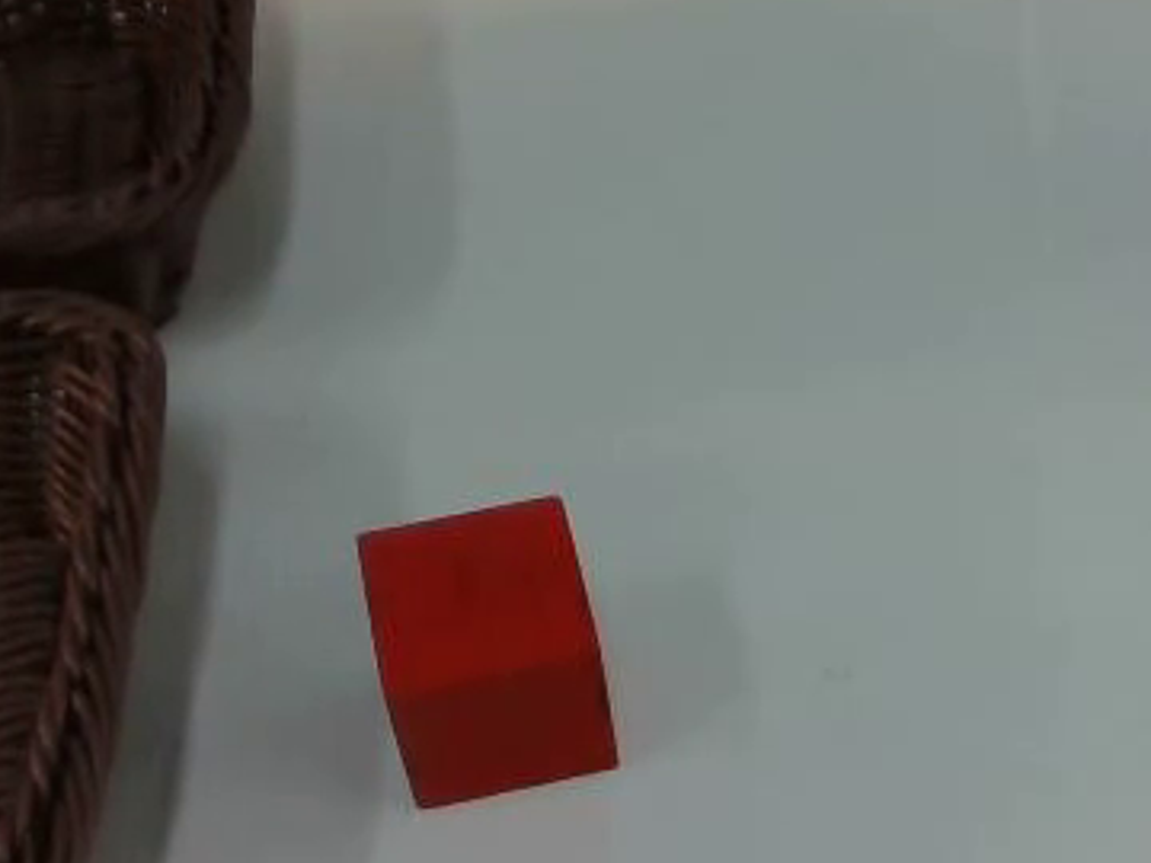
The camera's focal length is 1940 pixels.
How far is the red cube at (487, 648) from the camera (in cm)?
46.3
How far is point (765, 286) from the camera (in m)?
0.58
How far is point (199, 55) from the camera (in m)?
0.55
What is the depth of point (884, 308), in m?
0.57
